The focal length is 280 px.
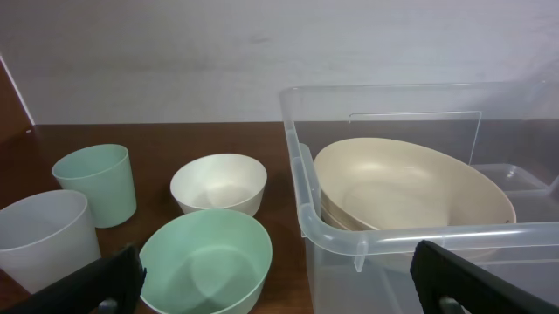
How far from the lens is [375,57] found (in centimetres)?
56.5

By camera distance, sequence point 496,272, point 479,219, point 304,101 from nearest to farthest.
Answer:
1. point 496,272
2. point 479,219
3. point 304,101

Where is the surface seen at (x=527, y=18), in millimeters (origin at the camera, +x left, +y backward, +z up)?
(-464, -527, 261)

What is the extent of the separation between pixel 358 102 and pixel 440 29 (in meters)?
0.301

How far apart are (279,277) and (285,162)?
0.225m

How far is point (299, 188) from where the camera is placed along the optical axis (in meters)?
0.192

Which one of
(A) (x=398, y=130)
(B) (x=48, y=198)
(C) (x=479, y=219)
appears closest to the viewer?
(B) (x=48, y=198)

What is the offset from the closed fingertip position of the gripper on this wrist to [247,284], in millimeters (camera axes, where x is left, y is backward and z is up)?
(31, -177, -89)

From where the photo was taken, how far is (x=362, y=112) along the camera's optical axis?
39.6 centimetres

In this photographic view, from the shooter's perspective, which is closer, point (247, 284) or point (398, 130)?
point (247, 284)

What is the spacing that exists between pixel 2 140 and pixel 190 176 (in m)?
0.485

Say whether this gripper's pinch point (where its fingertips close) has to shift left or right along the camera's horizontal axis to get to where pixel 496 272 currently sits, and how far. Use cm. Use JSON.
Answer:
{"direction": "right", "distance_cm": 14.3}

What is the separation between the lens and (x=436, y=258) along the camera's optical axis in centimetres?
8.2

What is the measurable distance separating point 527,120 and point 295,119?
33.6 centimetres

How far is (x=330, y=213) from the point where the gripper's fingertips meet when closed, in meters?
0.189

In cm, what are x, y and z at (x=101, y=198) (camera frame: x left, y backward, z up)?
(20.2, -31.7, -4.6)

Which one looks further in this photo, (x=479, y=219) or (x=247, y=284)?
(x=479, y=219)

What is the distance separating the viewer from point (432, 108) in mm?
397

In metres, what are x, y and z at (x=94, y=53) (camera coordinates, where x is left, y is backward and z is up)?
(0.377, -0.569, 0.211)

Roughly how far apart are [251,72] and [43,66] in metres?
0.434

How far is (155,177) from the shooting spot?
446 mm

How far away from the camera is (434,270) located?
0.271 feet

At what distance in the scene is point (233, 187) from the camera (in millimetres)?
403

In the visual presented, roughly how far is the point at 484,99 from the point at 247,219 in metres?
0.362

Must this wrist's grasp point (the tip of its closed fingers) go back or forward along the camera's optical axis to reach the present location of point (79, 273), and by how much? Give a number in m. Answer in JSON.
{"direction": "back", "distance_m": 0.024}

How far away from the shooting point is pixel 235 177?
0.404 meters
